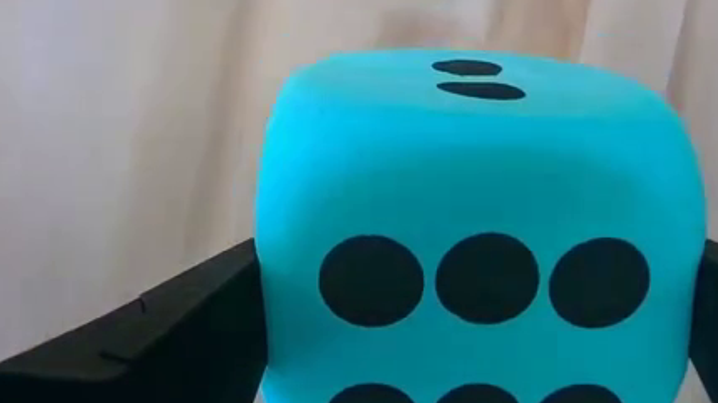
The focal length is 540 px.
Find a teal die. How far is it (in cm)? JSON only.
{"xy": [481, 206], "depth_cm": 8.3}
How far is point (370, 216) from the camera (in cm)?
8.4
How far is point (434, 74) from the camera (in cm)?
10.6
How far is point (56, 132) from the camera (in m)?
0.211
